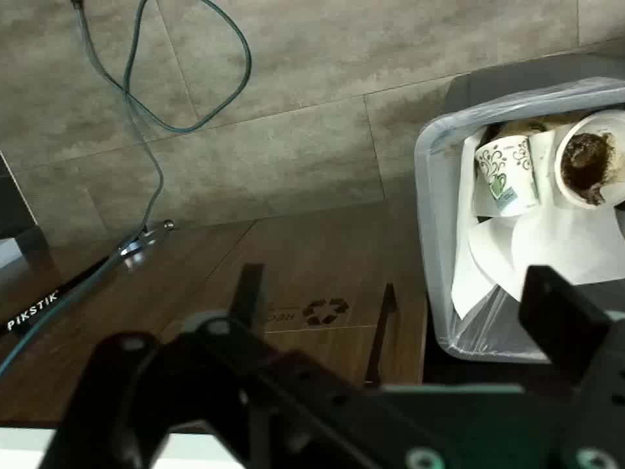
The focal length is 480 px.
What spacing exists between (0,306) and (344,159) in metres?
0.912

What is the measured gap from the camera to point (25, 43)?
1.343 metres

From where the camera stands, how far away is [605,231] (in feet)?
2.627

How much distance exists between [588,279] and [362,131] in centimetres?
63.7

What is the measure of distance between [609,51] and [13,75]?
1.562 metres

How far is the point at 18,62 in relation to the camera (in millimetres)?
1377

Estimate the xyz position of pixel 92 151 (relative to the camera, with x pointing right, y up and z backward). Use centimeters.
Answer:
(-67.4, 25.4, -144.9)

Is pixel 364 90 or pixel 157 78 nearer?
pixel 364 90

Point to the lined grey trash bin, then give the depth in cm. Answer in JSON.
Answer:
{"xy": [439, 227], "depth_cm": 69.7}

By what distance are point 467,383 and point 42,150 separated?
142.2cm

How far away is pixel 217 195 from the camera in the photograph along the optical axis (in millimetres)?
1408

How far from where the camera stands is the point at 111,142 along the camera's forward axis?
141.8 centimetres

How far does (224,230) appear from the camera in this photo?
1.342 meters

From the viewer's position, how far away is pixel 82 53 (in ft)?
4.293

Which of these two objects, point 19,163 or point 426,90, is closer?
point 426,90

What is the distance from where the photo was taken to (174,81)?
50.36 inches

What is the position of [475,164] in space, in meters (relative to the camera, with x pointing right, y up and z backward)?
(0.279, 0.120, -0.826)

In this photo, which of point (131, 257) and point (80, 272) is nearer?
point (80, 272)
